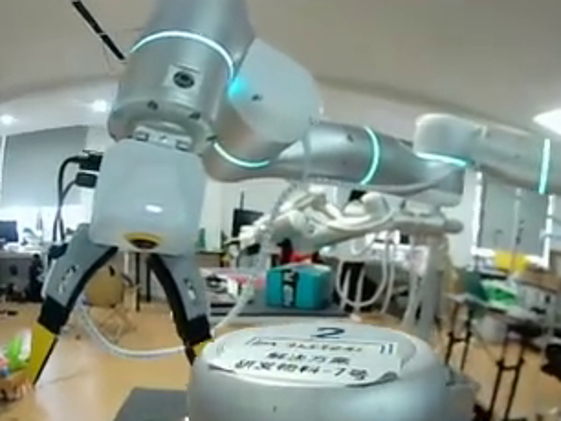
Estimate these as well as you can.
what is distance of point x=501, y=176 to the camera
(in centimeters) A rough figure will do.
61 cm from the camera.
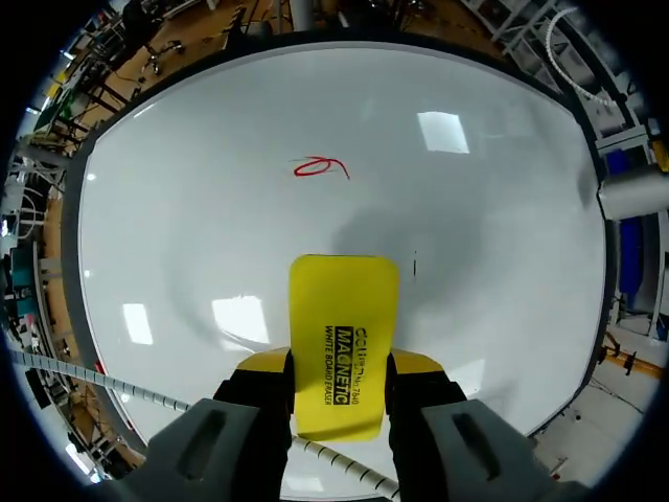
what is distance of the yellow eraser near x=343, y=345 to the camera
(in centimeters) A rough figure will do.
9 cm from the camera.
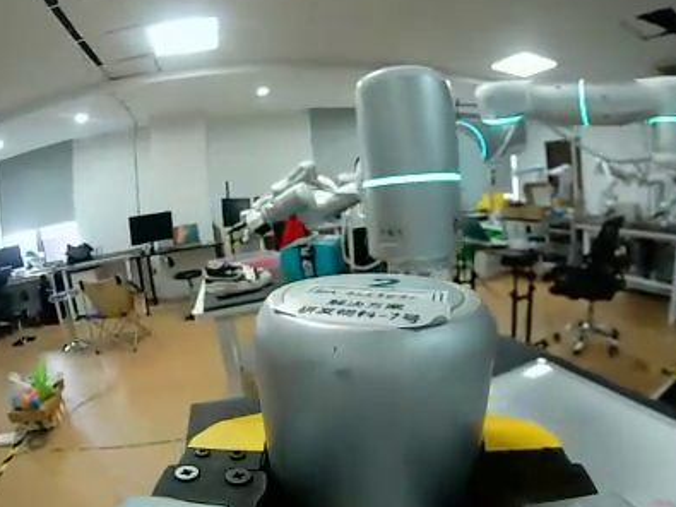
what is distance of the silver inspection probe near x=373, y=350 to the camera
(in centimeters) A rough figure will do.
6 cm from the camera.
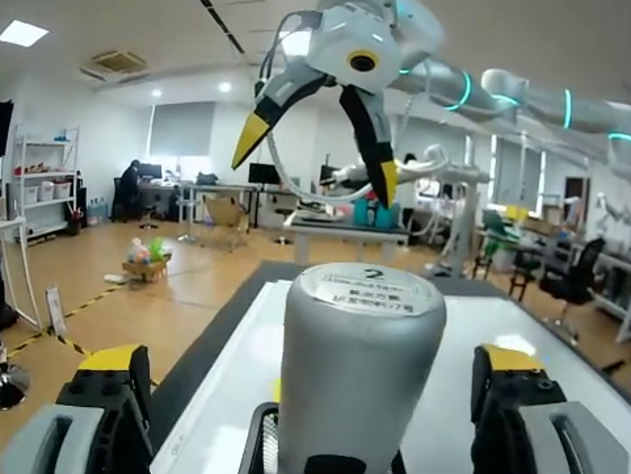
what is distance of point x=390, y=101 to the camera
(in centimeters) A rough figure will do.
432 cm from the camera.
